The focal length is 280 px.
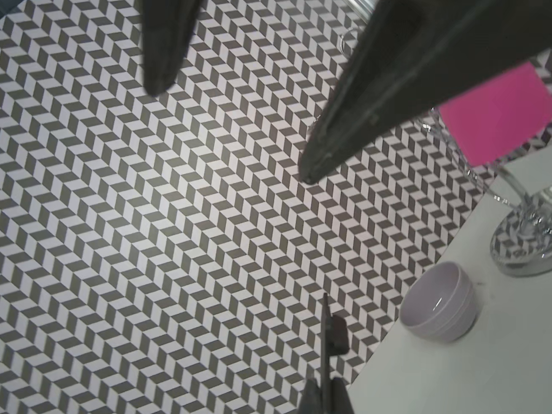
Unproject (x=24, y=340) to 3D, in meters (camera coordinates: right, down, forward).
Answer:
(-0.431, 0.216, 0.522)

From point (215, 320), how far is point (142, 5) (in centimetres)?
55.2

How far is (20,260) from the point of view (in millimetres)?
539

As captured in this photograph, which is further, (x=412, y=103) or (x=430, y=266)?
(x=430, y=266)

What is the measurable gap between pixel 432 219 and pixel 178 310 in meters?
0.558

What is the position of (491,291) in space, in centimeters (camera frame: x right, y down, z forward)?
(27.1, 9.9, 33.0)

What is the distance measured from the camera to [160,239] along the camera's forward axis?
0.564 m

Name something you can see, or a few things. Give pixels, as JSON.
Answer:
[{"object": "thin black plate", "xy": [326, 332]}]

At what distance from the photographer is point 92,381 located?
52.2 centimetres

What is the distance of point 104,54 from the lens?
0.595 m

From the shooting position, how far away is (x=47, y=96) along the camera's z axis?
0.580 m

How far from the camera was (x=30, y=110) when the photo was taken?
57.6 centimetres

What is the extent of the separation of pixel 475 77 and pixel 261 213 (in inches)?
21.03

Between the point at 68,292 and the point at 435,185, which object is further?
the point at 435,185

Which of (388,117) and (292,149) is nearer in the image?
(388,117)

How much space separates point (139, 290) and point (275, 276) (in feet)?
0.842

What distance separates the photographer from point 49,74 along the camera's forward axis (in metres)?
0.585

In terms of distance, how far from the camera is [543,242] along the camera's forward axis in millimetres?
300
